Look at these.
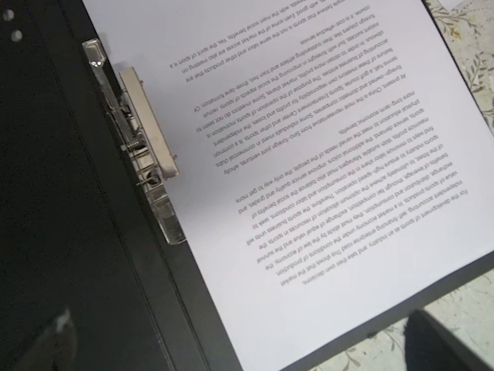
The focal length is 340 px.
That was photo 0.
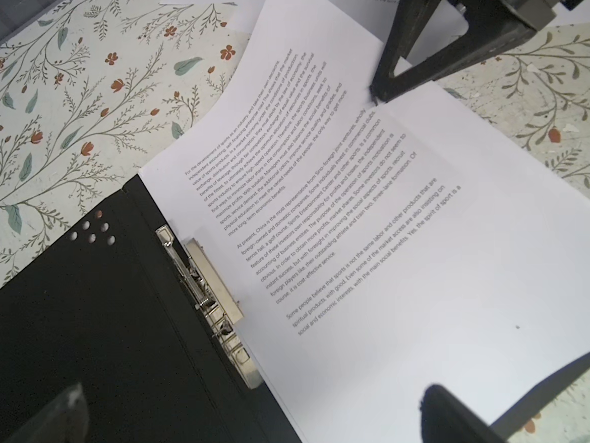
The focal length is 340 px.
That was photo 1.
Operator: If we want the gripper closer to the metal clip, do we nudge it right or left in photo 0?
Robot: left
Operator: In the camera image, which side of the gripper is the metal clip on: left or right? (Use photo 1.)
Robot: left
